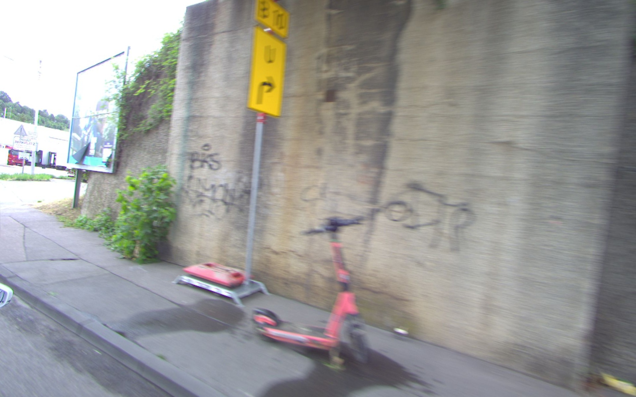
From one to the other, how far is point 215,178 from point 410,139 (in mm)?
2933

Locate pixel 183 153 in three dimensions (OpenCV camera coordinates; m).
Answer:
(-2.21, -0.85, 5.31)

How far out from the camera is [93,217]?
7.84 meters

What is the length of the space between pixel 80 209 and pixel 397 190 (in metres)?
9.45

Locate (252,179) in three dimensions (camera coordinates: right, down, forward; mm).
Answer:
(-937, -377, 4573)

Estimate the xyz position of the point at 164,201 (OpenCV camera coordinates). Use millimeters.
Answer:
(-2549, -84, 5394)

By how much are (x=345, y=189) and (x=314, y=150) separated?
2.18ft

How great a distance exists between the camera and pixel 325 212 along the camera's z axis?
158 inches

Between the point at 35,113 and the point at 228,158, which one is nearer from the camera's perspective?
the point at 228,158

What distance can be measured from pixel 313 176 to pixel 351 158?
0.57m

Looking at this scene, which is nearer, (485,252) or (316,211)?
(485,252)

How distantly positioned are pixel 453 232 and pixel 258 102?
2.56 m

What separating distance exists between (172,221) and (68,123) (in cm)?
703

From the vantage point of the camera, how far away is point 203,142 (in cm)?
509

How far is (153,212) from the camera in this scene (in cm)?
512

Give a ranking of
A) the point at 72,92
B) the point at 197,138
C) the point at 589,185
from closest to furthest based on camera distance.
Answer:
the point at 589,185
the point at 197,138
the point at 72,92

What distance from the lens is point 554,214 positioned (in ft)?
9.65

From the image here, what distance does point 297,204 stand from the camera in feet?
13.8

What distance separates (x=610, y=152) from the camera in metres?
2.75

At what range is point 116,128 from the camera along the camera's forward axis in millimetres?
7292

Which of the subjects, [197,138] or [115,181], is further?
[115,181]

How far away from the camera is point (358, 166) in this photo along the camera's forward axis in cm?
382

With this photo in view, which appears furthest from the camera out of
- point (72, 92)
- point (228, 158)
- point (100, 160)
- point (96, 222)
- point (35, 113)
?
point (35, 113)
